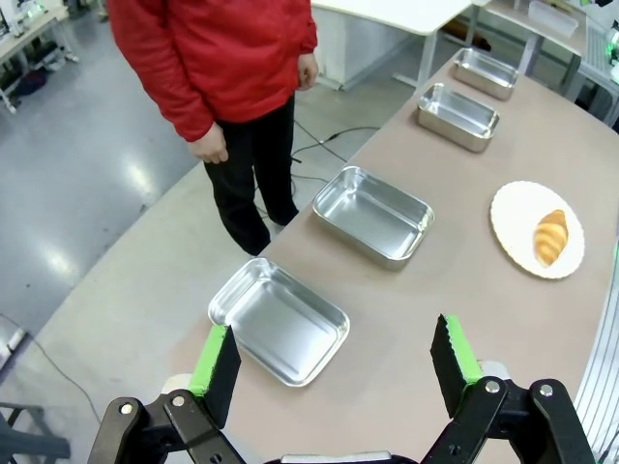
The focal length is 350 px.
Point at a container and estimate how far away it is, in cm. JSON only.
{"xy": [377, 217], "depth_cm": 61.3}
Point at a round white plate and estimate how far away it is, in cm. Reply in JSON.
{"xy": [520, 203], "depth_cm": 61.7}
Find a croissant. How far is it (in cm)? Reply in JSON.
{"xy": [551, 232], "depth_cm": 53.8}
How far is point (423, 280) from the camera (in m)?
0.551
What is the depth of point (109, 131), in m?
2.175
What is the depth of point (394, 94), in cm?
220.4
